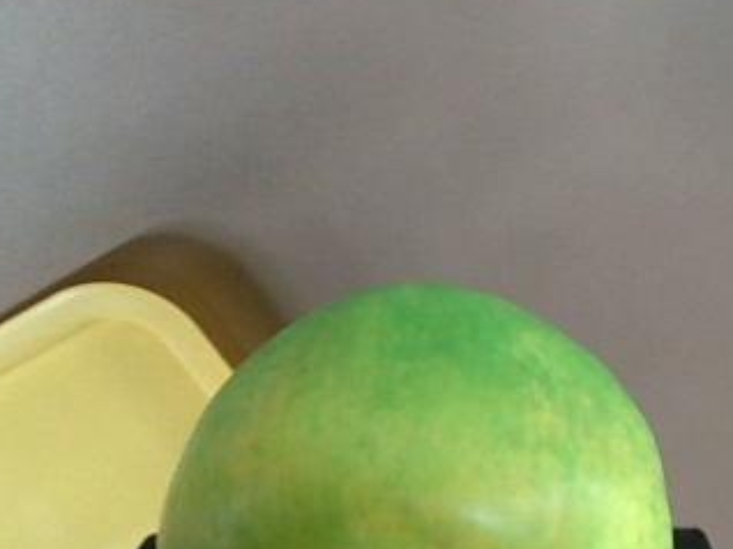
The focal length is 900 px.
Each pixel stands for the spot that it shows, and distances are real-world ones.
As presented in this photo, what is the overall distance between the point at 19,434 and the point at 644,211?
0.27 meters

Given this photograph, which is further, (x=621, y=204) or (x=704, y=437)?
(x=704, y=437)

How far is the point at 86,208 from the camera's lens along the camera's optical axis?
0.35 meters

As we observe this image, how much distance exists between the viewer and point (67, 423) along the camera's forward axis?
0.39m

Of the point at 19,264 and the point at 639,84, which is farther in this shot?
the point at 19,264

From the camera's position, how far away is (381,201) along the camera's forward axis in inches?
13.61

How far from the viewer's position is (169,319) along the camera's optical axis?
337 millimetres

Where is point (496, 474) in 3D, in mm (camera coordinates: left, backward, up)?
(-17, -119, -26)

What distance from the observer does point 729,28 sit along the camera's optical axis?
30.8cm

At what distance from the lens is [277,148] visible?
339mm

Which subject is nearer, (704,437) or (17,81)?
(17,81)

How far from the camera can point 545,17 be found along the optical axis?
0.31m

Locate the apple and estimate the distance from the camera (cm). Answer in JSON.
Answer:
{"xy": [416, 529], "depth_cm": 11.7}

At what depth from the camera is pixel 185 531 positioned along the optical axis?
131mm

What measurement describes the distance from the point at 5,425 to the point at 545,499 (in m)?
0.33

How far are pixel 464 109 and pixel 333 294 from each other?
0.302ft

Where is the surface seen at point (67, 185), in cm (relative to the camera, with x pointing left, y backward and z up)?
(11.1, -35.0, 3.4)

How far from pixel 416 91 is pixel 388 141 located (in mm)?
22
